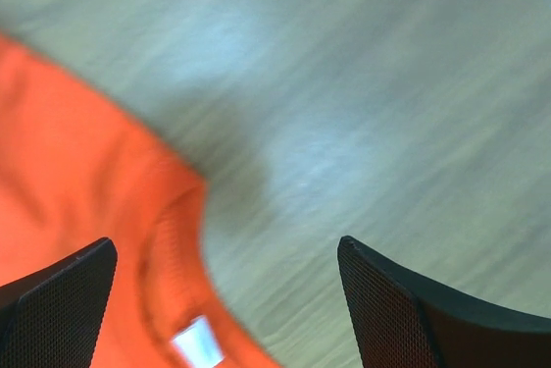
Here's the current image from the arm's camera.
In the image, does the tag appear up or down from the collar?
Down.

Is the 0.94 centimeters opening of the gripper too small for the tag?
Yep.

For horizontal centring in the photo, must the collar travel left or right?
Right.

